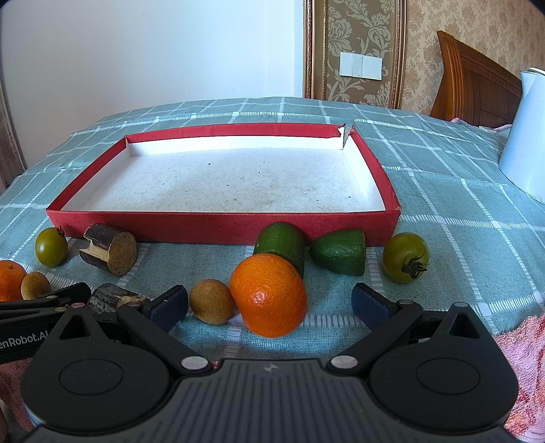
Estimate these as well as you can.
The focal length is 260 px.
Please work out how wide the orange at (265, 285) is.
3 centimeters.
